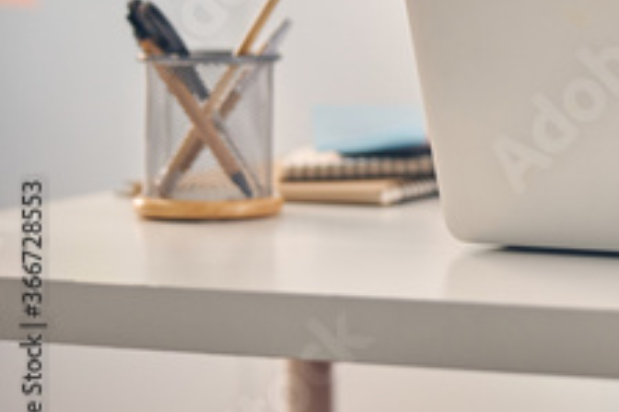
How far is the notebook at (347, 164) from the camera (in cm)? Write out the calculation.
Opposite edges: (279, 168), (433, 164)
True size across the line of sight ≈ 11.1 cm
Size in the image = √((433 − 279)² + (168 − 164)²) = 154 px
Focal length ≈ 3240 px
Depth = focal length × true size ÷ size in the image = 3240 × 11.1 ÷ 154 = 233.5 cm
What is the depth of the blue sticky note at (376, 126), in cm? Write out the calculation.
Opposite edges: (311, 129), (425, 129)
True size across the line of sight ≈ 8.5 cm
Size in the image = 425 − 311 = 114 px
Depth = focal length × true size ÷ size in the image = 3240 × 8.5 ÷ 114 = 241.6 cm
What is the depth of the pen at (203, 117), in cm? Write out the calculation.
Opposite edges: (144, 38), (253, 196)
True size across the line of sight ≈ 13.0 cm
Size in the image = √((253 − 144)² + (196 − 38)²) = 192 px
Depth = focal length × true size ÷ size in the image = 3240 × 13.0 ÷ 192 = 219.4 cm
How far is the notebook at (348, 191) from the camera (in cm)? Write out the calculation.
Opposite edges: (279, 193), (437, 193)
True size across the line of sight ≈ 11.2 cm
Size in the image = 437 − 279 = 158 px
Depth = focal length × true size ÷ size in the image = 3240 × 11.2 ÷ 158 = 229.7 cm
